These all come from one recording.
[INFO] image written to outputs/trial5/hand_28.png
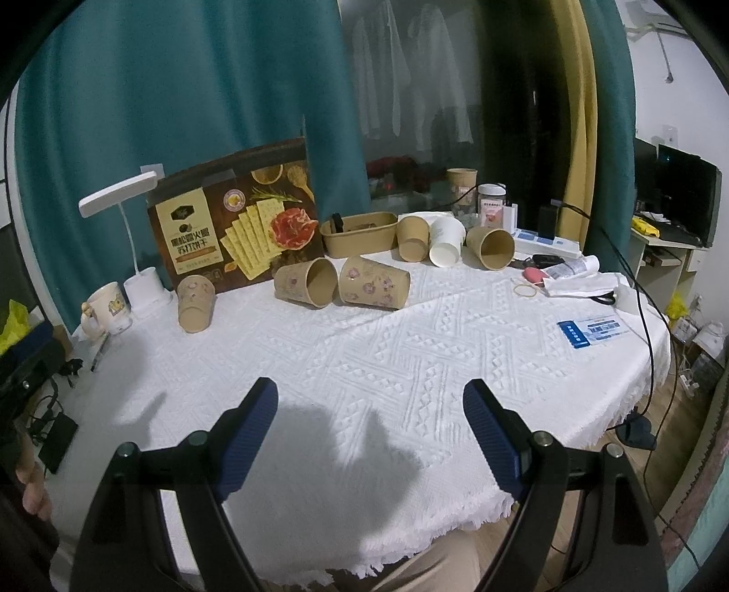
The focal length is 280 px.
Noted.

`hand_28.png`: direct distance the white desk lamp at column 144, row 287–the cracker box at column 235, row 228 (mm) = 275
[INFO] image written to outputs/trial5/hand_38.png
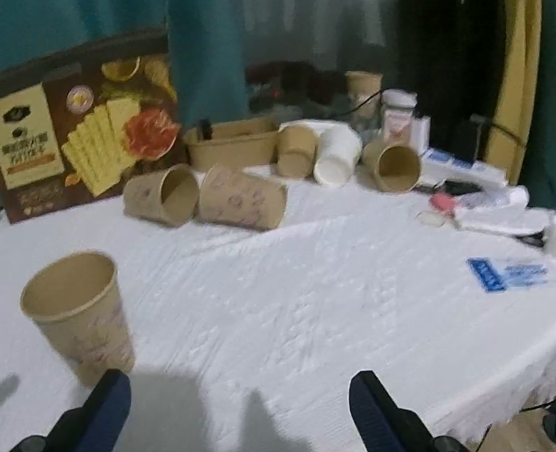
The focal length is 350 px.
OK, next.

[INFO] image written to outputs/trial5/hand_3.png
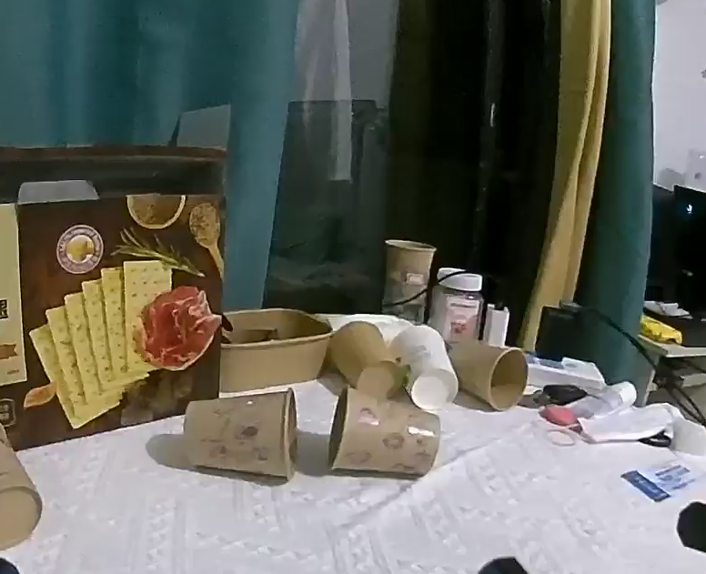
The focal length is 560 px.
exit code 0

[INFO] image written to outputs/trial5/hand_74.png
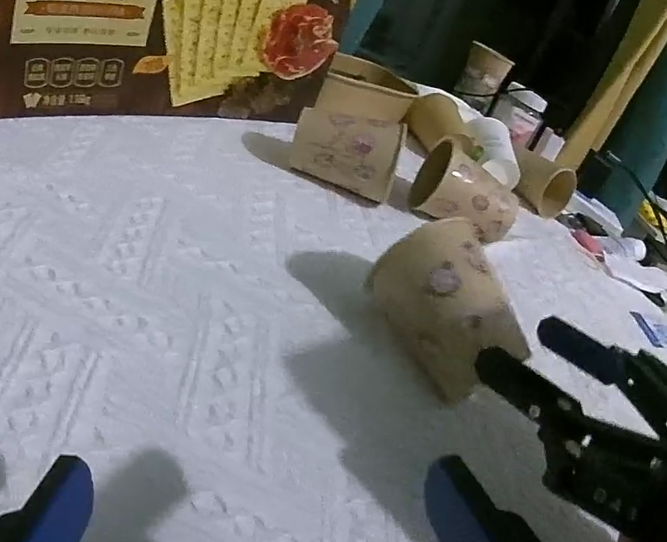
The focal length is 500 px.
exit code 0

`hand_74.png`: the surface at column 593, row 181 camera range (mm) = 697
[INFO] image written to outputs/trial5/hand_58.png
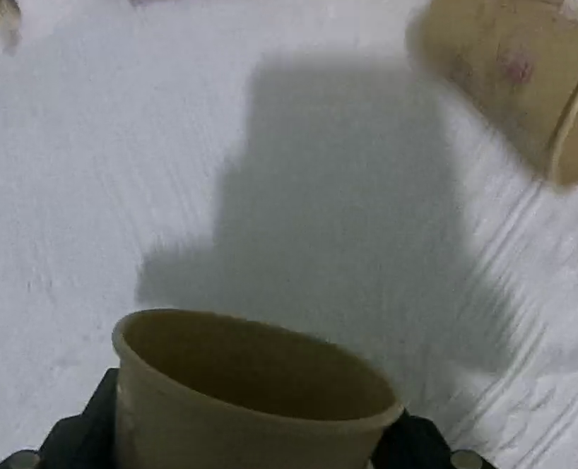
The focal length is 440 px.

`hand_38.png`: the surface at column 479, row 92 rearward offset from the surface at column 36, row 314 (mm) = 710
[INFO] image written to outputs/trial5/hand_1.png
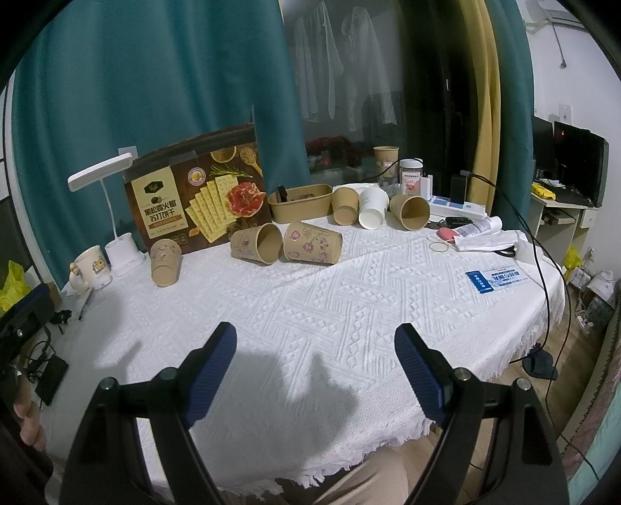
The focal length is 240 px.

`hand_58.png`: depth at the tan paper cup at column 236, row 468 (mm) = 69
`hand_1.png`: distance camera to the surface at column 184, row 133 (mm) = 490
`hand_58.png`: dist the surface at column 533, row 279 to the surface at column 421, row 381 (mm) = 60
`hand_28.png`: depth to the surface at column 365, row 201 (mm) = 625
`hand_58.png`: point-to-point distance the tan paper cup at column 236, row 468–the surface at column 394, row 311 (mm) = 105
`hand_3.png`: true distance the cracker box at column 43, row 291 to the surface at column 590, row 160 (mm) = 1104
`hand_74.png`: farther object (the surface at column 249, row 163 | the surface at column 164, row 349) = surface at column 249, row 163
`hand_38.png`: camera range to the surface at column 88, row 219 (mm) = 468
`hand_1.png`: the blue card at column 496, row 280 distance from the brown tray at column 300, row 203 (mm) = 453
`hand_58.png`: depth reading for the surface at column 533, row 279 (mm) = 152
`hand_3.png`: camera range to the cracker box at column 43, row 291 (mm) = 404
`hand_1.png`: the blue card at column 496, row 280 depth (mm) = 300
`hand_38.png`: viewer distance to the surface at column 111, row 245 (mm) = 401
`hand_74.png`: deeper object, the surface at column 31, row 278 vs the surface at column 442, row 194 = surface at column 442, row 194
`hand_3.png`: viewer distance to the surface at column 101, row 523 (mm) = 337
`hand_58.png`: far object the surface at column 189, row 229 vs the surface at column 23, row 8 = surface at column 23, row 8
